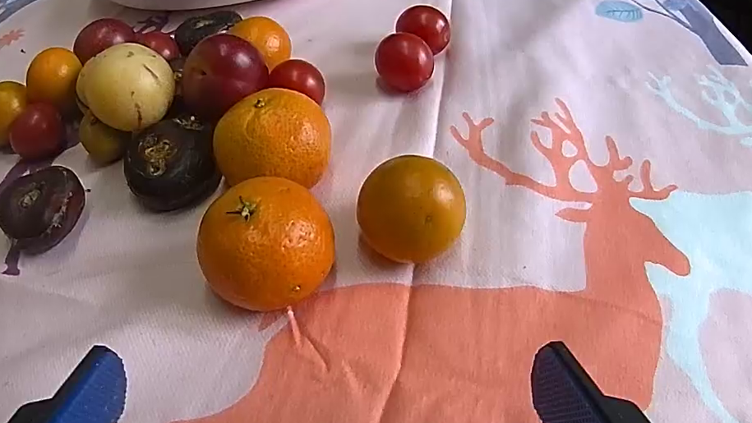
Q: The smaller orange at (51, 75) is the target. Does the big orange at (266, 249) need to go farther from the camera or closer to it to reach it? Answer with one word.
A: farther
Q: In the photo, does the smaller orange at (51, 75) lie right or left of the big orange at (266, 249)?
A: left
Q: With the smaller orange at (51, 75) as the fixed target, is the big orange at (266, 249) moved down or up in the image?
A: up
Q: Looking at the gripper camera image, is the big orange at (266, 249) narrower than 95 mm? Answer yes or no.
A: yes
